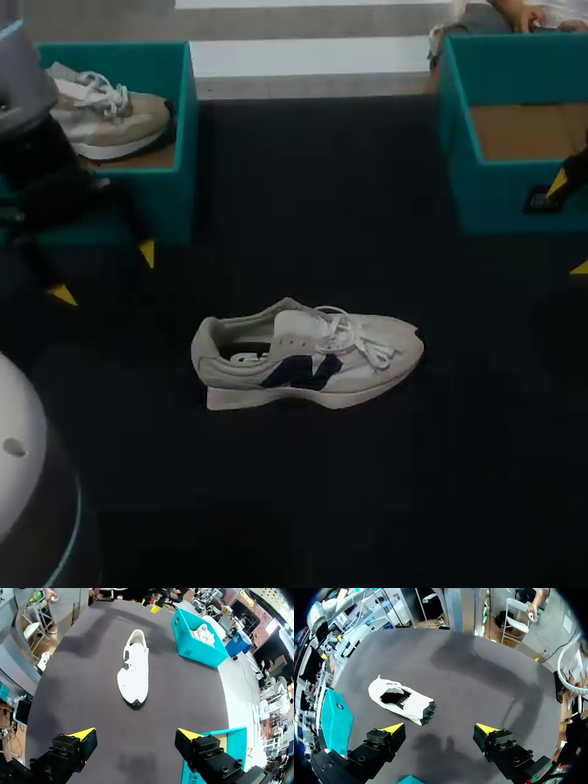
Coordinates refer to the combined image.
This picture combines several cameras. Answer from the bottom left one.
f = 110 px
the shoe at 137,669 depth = 358 mm
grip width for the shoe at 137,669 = 96 mm
